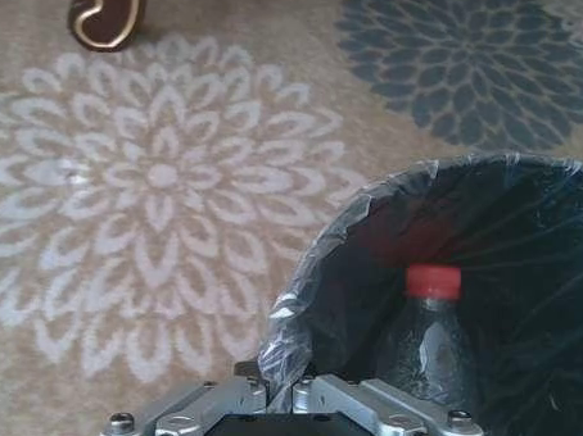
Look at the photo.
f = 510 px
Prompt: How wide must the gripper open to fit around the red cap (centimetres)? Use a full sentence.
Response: Side to side, the width of the red cap is about 1.5 centimeters.

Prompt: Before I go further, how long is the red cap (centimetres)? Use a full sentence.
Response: The longest visible dimension of the red cap is 2.5 centimeters.

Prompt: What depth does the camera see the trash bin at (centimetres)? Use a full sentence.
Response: The depth of the trash bin is 23.1 centimeters.

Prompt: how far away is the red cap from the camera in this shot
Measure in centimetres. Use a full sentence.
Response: Along the camera's viewing axis, the red cap is 23.9 centimeters out.

